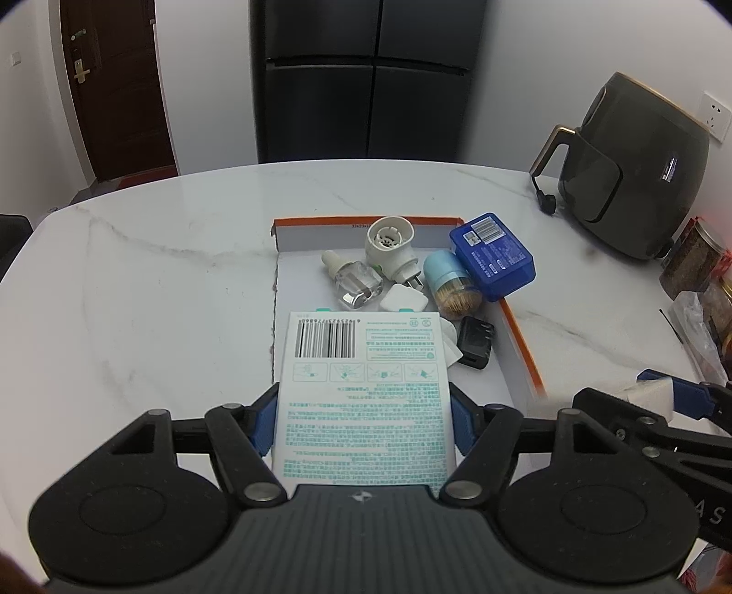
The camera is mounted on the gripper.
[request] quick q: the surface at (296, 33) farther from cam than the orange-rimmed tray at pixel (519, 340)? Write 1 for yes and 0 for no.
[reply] 1
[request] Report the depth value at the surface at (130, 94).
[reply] ~140.5 centimetres
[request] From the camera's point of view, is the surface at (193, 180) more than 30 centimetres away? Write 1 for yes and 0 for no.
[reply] 1
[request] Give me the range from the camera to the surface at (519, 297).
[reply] ~39.1 centimetres
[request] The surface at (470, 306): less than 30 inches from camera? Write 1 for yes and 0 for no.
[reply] 1
